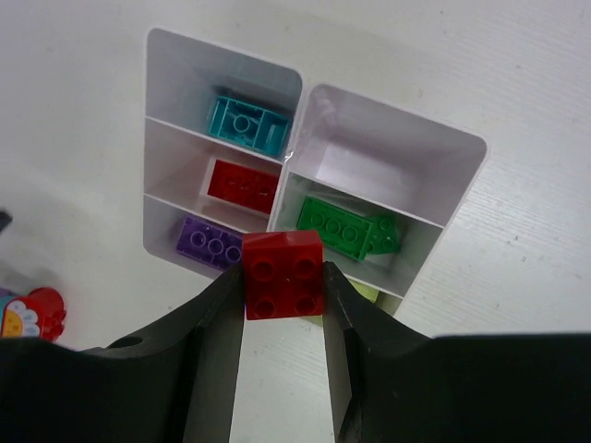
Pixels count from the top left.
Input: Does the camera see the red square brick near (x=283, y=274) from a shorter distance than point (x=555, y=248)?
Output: yes
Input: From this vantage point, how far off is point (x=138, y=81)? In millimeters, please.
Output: About 340 millimeters from the camera.
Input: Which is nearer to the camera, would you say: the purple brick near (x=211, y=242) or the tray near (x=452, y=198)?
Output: The tray, it seems.
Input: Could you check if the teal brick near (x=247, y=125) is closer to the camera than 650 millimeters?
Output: yes
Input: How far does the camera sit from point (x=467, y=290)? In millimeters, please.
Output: I'd estimate 309 millimeters.
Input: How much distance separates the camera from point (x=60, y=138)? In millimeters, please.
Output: 357 millimeters from the camera.
